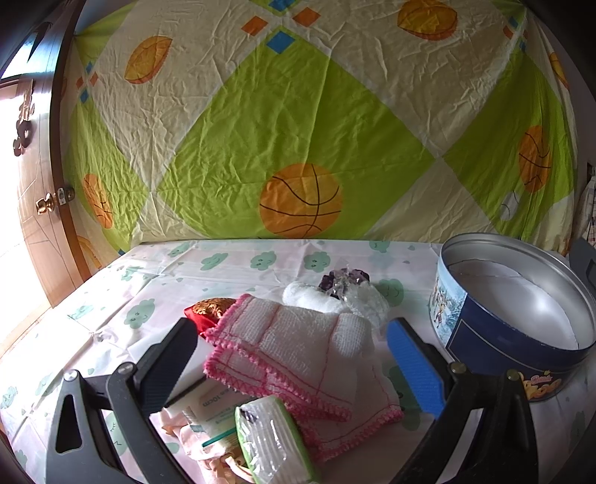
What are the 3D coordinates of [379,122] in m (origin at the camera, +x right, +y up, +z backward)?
(0.138, 0.208, -0.296)

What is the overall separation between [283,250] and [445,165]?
34.3 centimetres

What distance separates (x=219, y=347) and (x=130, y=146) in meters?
0.495

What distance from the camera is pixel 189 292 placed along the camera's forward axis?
0.311 m

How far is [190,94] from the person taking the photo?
0.310m

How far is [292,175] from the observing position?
364mm

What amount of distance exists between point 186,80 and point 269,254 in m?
0.375

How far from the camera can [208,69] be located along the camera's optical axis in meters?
0.284

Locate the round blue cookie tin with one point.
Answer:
[514,317]

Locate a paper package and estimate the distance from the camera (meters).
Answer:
(212, 410), 0.112 meters

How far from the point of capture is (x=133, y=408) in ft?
0.145

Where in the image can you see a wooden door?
[33,186]

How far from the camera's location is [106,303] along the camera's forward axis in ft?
0.924

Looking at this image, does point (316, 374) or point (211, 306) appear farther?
point (211, 306)

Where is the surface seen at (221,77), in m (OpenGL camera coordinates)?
(-0.121, 0.306, -0.291)

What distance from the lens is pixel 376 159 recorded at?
0.329m

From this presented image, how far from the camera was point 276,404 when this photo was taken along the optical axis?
93 mm

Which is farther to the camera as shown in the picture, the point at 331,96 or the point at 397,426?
the point at 331,96

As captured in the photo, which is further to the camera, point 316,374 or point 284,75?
point 284,75

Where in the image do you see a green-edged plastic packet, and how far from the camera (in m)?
(272, 439), 0.076 m

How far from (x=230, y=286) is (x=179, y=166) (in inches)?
10.19
